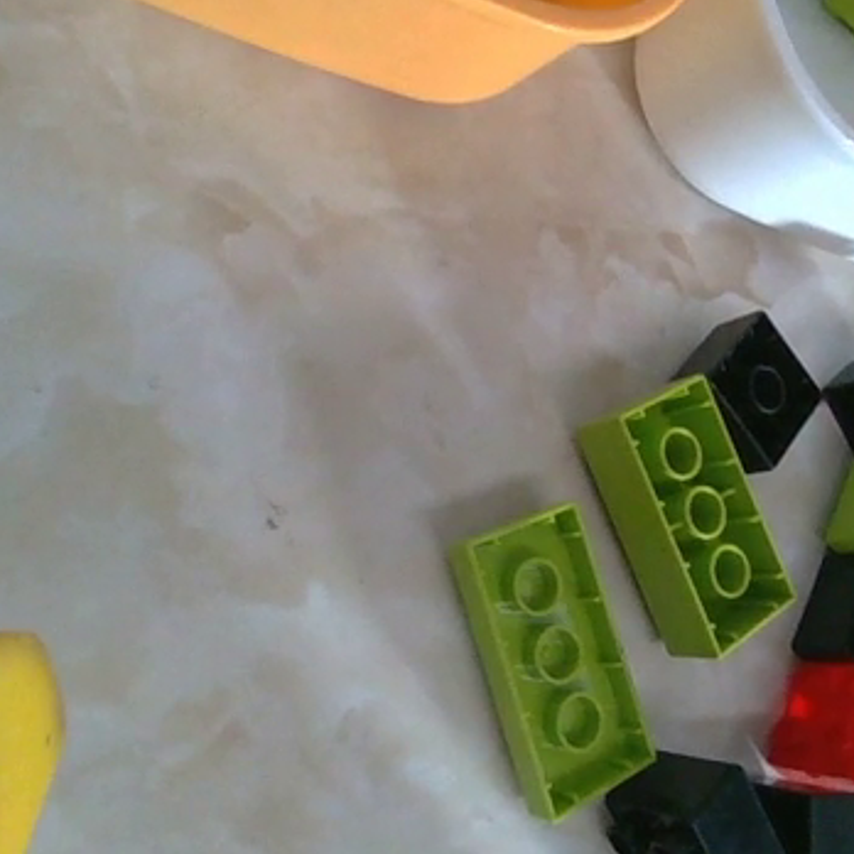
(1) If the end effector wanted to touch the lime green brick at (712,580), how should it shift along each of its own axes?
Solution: 0.043 metres right, 0.086 metres down and 0.118 metres forward
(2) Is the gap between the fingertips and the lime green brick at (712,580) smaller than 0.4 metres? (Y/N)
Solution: Y
